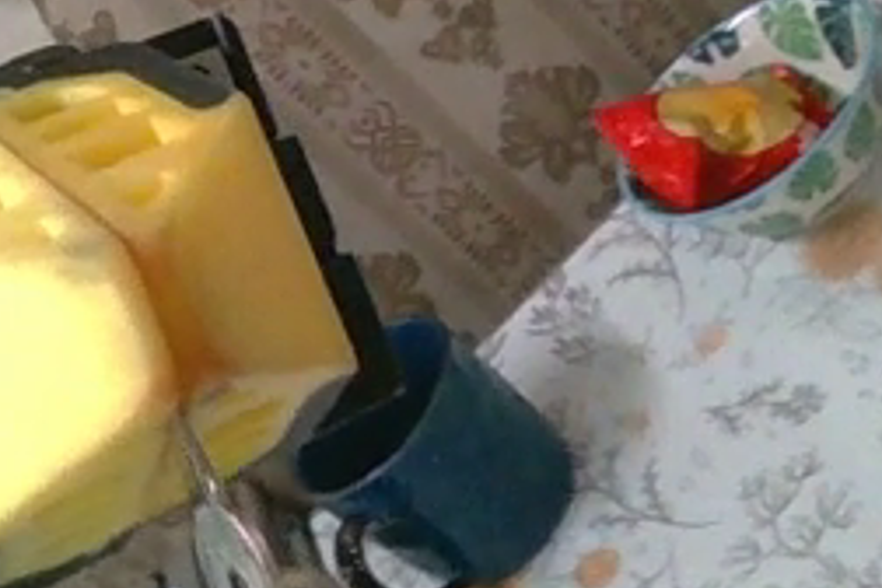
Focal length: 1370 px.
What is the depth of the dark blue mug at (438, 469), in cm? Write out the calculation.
Actual size ≈ 10.3 cm
Edge pixels: (346, 583), (510, 383)
Size in pixels = √((510 - 346)² + (583 - 383)²) = 259 px
Depth = focal length · actual size / size in pixels = 1370 · 10.3 / 259 = 54.5 cm
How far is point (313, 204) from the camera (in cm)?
19.6
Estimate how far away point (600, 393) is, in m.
0.596
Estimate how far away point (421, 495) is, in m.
0.524
